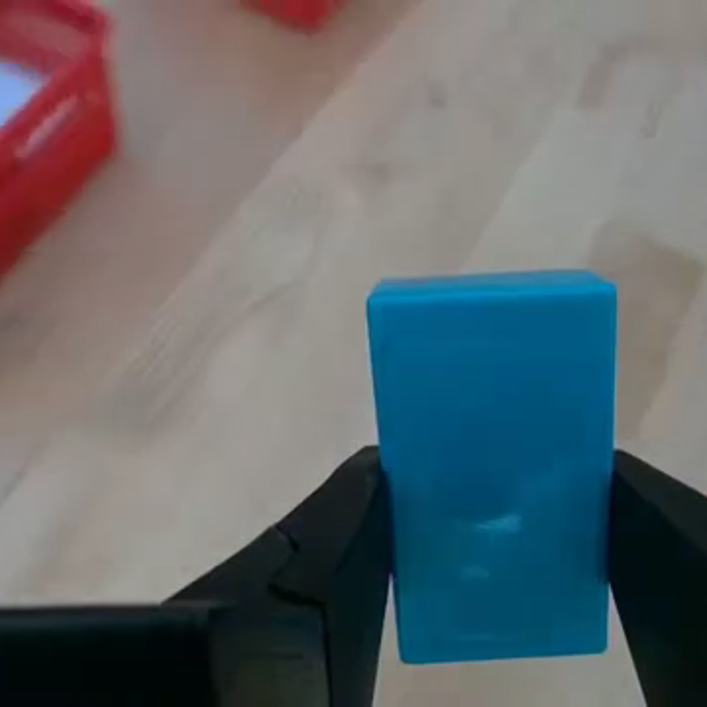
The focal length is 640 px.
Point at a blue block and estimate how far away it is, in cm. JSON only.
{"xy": [491, 342], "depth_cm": 8.7}
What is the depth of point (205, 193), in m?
0.261
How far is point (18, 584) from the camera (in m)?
0.201
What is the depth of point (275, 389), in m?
0.233
